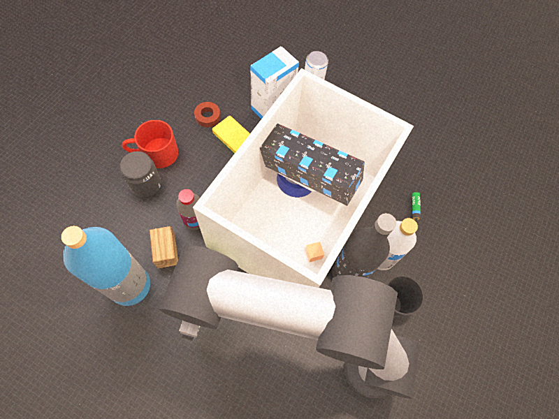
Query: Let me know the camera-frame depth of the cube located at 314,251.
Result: 92.6 cm
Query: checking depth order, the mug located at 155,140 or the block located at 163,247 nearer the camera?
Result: the block
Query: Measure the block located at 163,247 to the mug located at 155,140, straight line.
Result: 30.3 cm
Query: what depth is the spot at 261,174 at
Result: 100.1 cm
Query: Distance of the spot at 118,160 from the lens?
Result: 103.1 cm
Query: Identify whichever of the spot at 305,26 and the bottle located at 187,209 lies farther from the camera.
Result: the spot at 305,26
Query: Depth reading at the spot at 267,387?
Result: 84.4 cm
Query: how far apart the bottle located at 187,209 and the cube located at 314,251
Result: 28.7 cm
